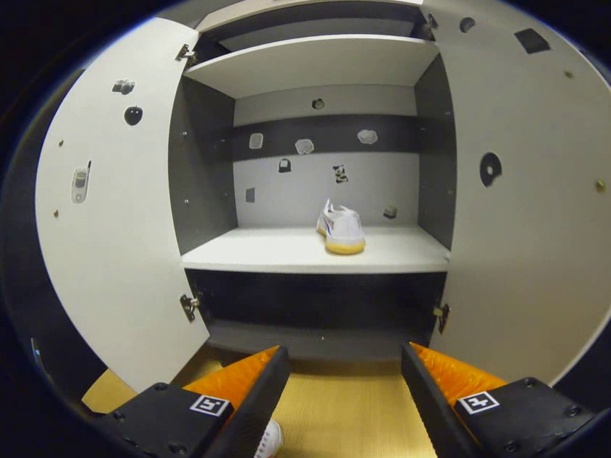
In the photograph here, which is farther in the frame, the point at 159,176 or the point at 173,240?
the point at 173,240

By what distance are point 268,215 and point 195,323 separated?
0.362 metres

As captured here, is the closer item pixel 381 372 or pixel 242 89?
pixel 381 372

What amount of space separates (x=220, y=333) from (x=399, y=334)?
391 mm

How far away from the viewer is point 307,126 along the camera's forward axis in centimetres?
54.1

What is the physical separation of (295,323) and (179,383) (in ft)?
1.233

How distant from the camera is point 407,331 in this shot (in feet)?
1.324

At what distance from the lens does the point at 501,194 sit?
159 mm

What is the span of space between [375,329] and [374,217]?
30.7 cm

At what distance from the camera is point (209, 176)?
50.2cm

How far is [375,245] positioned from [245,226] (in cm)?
38.9

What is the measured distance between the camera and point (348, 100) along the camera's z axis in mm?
503

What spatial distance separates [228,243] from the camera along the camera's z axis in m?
0.470

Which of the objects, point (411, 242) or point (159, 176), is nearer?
point (159, 176)

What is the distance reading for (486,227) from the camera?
0.192m

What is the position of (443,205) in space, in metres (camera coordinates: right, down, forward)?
(0.240, -0.051, 0.355)

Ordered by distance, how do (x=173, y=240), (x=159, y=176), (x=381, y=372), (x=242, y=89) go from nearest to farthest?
(x=159, y=176) → (x=173, y=240) → (x=381, y=372) → (x=242, y=89)

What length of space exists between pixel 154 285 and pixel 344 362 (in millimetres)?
466

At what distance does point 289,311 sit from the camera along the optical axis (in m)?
0.528

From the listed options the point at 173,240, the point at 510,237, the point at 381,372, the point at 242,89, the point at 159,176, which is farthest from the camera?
the point at 242,89

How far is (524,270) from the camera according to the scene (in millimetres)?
123

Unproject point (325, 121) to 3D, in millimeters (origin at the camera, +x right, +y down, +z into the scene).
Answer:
(39, -309, 529)

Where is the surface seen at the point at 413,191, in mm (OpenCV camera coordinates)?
(264, -111, 523)
